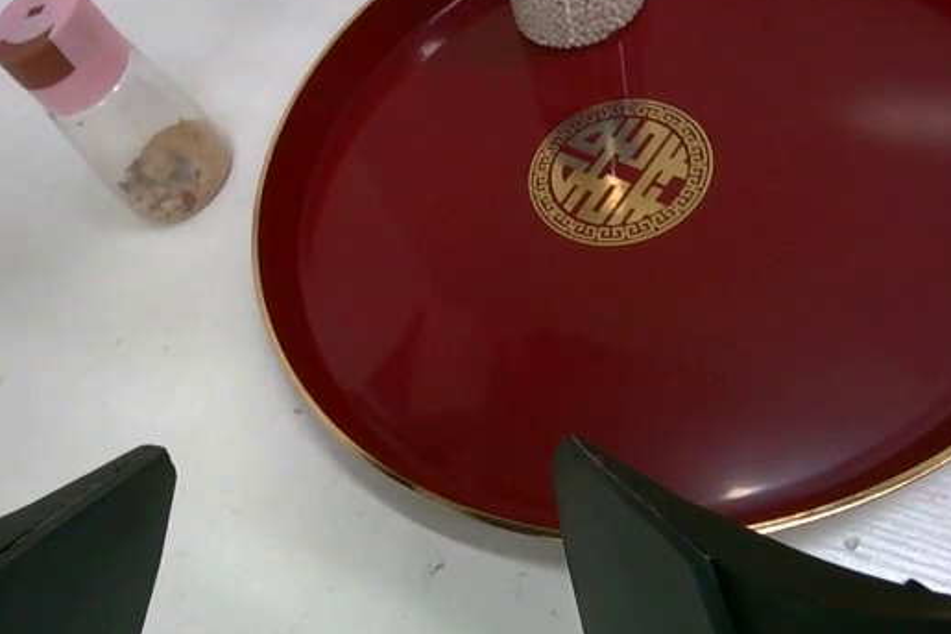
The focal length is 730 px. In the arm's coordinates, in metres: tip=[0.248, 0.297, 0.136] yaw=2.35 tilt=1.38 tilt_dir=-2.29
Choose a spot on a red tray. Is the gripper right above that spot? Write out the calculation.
Red tray: pixel (748, 328)
Going straight down, the gripper lands at: (498, 573)
Offset right in the image ~ 0.094 m
Offset up in the image ~ 0.071 m
Image right, in the arm's axes = (cos(yaw), sin(yaw)) = (cos(2.35), sin(2.35)) = (-0.703, 0.711)
Image up, in the arm's axes = (-sin(yaw), cos(yaw)) = (-0.711, -0.703)
Move = offset right * image right + offset up * image up = 0.094 * (-0.703, 0.711) + 0.071 * (-0.711, -0.703) = (-0.117, 0.017) m
Goal = tip + move = (0.248, 0.297) + (-0.117, 0.017) = (0.131, 0.314) m
Length of the move = sqrt((-0.117)**2 + 0.017**2) = 0.118 m
Lined up (within 0.02 m)? 0.118 >= 0.02, so no
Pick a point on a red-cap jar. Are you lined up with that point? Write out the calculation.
Red-cap jar: pixel (143, 134)
Going straight down, the gripper lands at: (498, 573)
Offset right in the image ~ -0.133 m
Offset up in the image ~ 0.198 m
Image right, in the arm's axes = (cos(yaw), sin(yaw)) = (cos(2.35), sin(2.35)) = (-0.703, 0.711)
Image up, in the arm's axes = (-sin(yaw), cos(yaw)) = (-0.711, -0.703)
Move = offset right * image right + offset up * image up = -0.133 * (-0.703, 0.711) + 0.198 * (-0.711, -0.703) = (-0.047, -0.234) m
Goal = tip + move = (0.248, 0.297) + (-0.047, -0.234) = (0.201, 0.063) m
Length of the move = sqrt((-0.047)**2 + (-0.234)**2) = 0.239 m
Lined up (within 0.02 m)? 0.239 >= 0.02, so no
